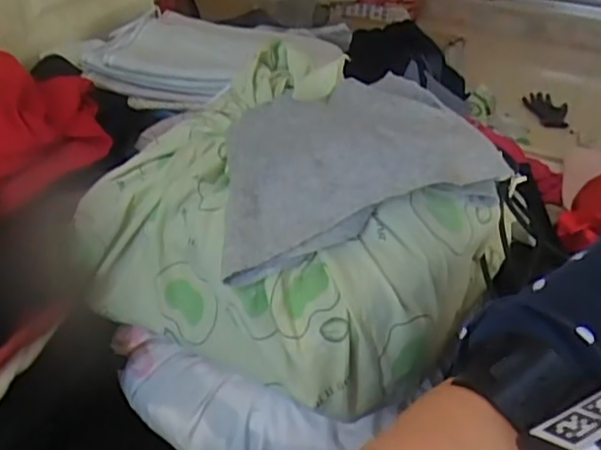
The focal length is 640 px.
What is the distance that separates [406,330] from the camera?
1.427ft

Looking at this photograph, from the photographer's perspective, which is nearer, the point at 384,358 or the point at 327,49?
the point at 384,358

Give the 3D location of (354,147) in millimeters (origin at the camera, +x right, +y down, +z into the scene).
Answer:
(38, -54, 448)

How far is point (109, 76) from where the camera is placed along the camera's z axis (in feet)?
2.970

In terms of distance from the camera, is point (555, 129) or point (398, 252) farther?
point (555, 129)

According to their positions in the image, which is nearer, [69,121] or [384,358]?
[384,358]

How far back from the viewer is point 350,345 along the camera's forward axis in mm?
422

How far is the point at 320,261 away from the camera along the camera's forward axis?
1.437 ft

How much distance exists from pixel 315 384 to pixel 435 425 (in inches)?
7.27

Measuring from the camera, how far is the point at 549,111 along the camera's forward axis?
2054mm

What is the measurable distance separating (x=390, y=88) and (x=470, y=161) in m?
0.101

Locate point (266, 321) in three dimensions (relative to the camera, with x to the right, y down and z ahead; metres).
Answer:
(-0.024, 0.067, 0.446)

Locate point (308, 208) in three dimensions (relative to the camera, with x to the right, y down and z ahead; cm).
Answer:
(0.5, -1.1, 44.0)

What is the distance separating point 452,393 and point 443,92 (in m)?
1.171

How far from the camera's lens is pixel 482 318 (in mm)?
302

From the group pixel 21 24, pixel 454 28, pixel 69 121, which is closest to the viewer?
pixel 69 121

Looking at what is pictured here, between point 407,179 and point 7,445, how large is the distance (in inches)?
14.73

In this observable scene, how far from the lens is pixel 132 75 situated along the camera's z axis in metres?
0.893

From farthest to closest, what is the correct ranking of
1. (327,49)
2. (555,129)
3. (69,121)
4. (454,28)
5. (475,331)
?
1. (454,28)
2. (555,129)
3. (327,49)
4. (69,121)
5. (475,331)

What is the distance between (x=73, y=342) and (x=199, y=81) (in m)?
0.451

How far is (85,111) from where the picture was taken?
835 millimetres

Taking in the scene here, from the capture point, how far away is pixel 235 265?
439 mm

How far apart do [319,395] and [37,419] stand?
0.254 m
